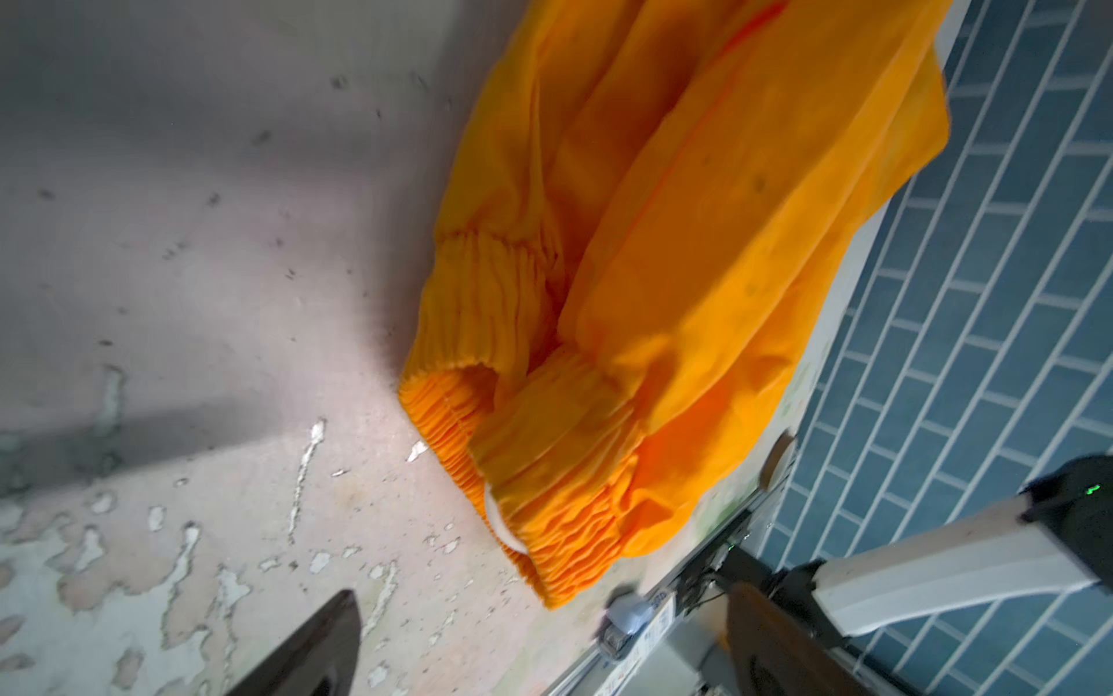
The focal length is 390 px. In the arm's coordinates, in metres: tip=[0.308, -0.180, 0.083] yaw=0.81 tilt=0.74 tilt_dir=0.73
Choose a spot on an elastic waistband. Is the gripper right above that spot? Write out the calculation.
Elastic waistband: at (542, 482)
Going straight down, the gripper lands at: (399, 448)
Gap right in the image ≈ 0.014 m
Gap up in the image ≈ 0.017 m (measured in the arm's xy plane; from this camera angle, the point appears below the landing spot)
Image right, in the arm's axes = (cos(yaw), sin(yaw)) = (cos(0.81), sin(0.81)) = (0.689, 0.724)
Image up, in the arm's axes = (-sin(yaw), cos(yaw)) = (-0.724, 0.689)
Move = gap right × image right + gap up × image up = 0.014 × (0.689, 0.724) + 0.017 × (-0.724, 0.689) = (-0.003, 0.022) m
New position = tip + move = (0.308, -0.180) + (-0.003, 0.022) = (0.305, -0.158) m
Length of the move = √((-0.003)² + 0.022²) = 0.022 m
Lined up (within 0.02 m)? 0.022 ≥ 0.02, so no
